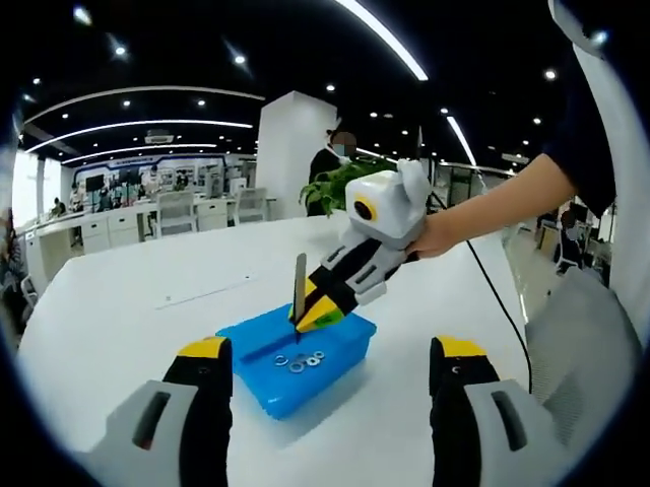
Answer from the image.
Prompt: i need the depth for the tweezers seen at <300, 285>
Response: 20.1 cm.

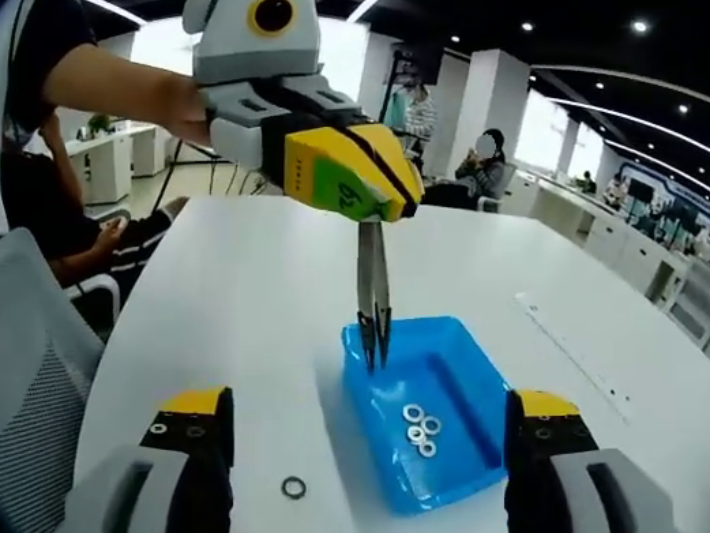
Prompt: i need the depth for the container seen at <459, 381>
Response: 25.5 cm.

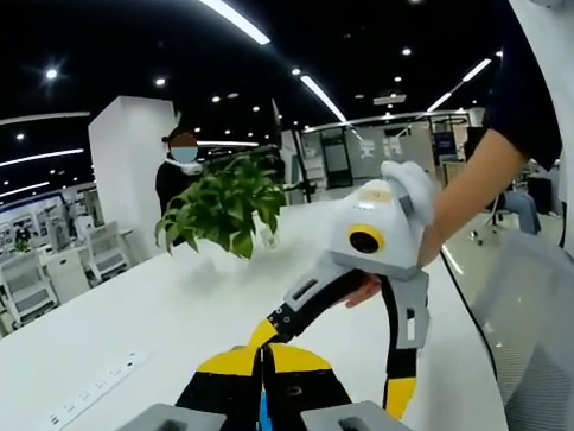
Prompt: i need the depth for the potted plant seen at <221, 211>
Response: 65.9 cm.

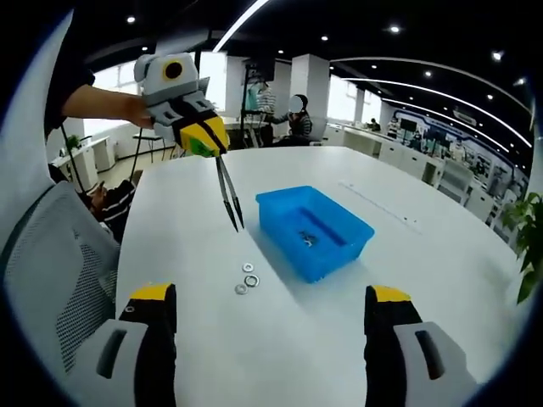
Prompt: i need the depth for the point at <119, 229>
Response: 56.9 cm.

